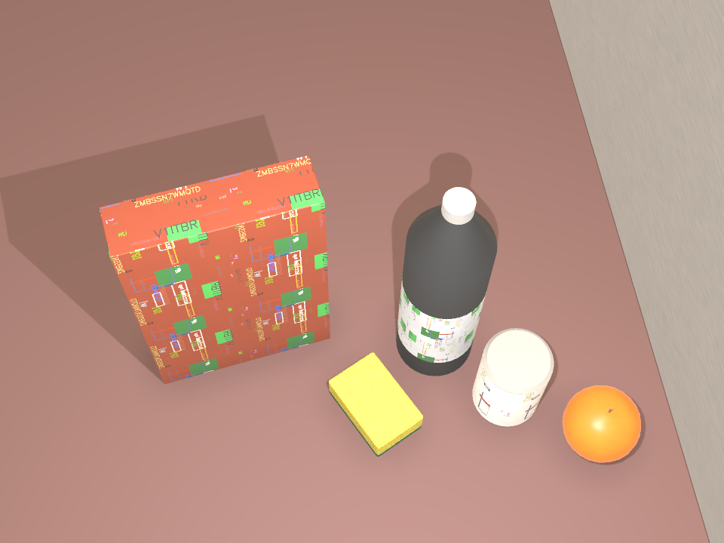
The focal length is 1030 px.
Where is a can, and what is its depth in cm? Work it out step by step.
Position in the image: (512, 376)
Edges: (480, 362), (543, 392)
Apparent size = √((543 − 480)² + (392 − 362)²) = 70 px
True size ≈ 7.1 cm
Depth = focal length × true size ÷ apparent size = 1030 × 7.1 ÷ 70 = 104.5 cm
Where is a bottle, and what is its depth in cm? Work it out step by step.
Position in the image: (444, 283)
Edges: (402, 270), (486, 291)
Apparent size = √((486 − 402)² + (291 − 270)²) = 87 px
True size ≈ 8.4 cm
Depth = focal length × true size ÷ apparent size = 1030 × 8.4 ÷ 87 = 99.4 cm
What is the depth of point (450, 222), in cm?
93.0
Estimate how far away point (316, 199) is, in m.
0.929
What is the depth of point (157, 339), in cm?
106.6
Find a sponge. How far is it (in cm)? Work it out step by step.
Position in the image: (375, 404)
Edges: (349, 367), (402, 439)
Apparent size = √((402 − 349)² + (439 − 367)²) = 89 px
True size ≈ 9.9 cm
Depth = focal length × true size ÷ apparent size = 1030 × 9.9 ÷ 89 = 114.6 cm
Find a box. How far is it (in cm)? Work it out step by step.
Position in the image: (225, 267)
Edges: (126, 297), (326, 247)
Apparent size = √((326 − 126)² + (297 − 247)²) = 206 px
True size ≈ 19.5 cm
Depth = focal length × true size ÷ apparent size = 1030 × 19.5 ÷ 206 = 97.5 cm
